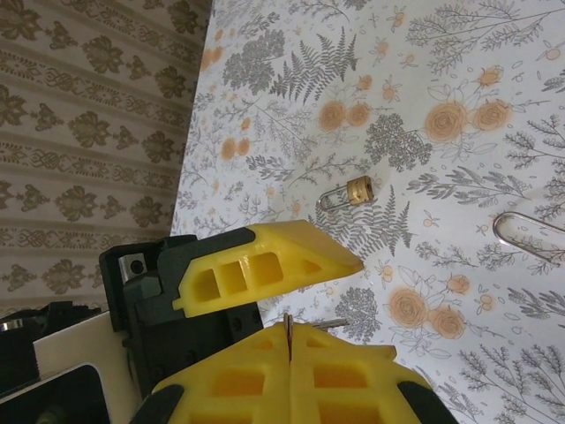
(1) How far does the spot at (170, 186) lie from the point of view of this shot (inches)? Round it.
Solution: about 30 inches
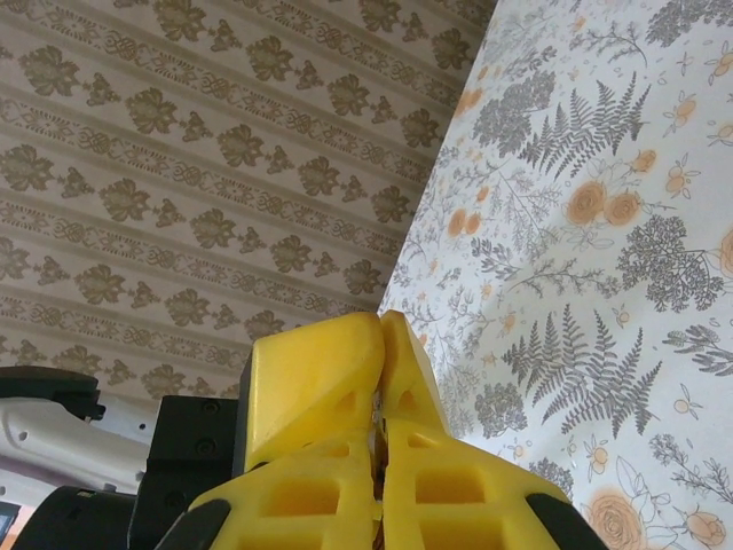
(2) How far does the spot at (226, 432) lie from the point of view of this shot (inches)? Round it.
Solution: about 6 inches
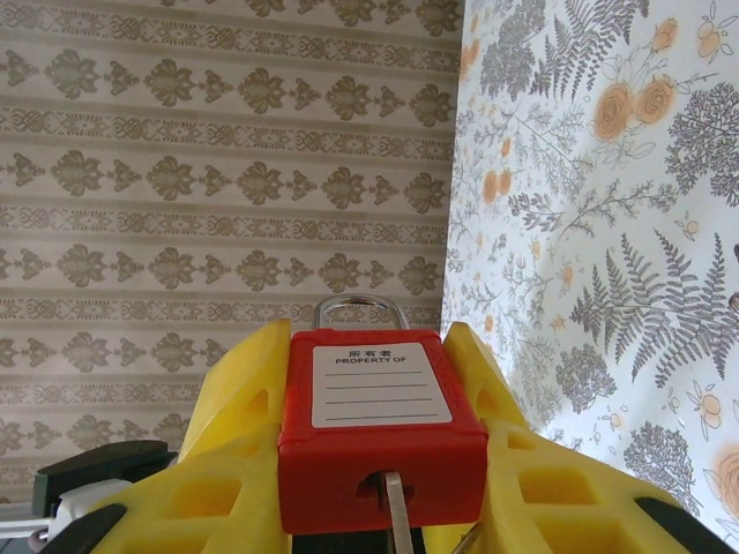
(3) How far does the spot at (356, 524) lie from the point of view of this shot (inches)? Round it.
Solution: about 3 inches
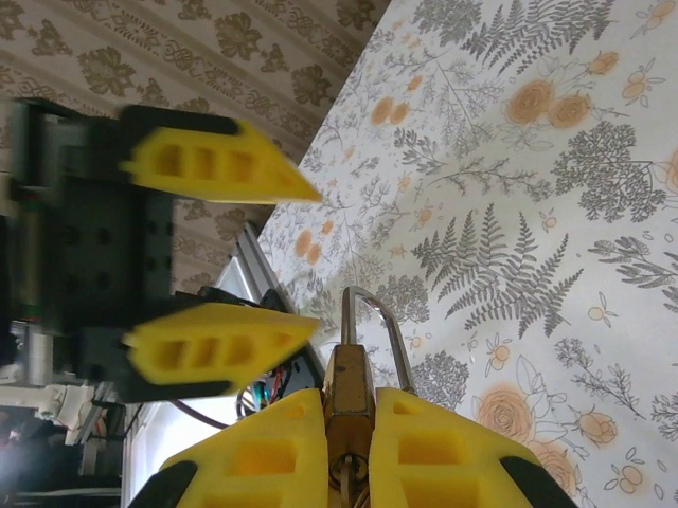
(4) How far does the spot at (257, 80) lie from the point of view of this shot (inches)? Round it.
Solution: about 26 inches
